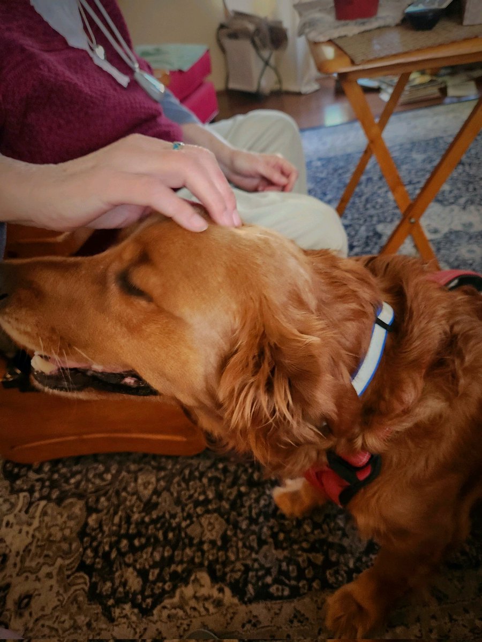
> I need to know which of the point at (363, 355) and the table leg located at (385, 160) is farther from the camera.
table leg located at (385, 160)
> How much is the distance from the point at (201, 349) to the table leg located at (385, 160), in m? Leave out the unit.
0.717
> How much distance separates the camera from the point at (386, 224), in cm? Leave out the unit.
138.5
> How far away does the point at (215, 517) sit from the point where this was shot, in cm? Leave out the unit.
86.4
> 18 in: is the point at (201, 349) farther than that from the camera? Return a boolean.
True
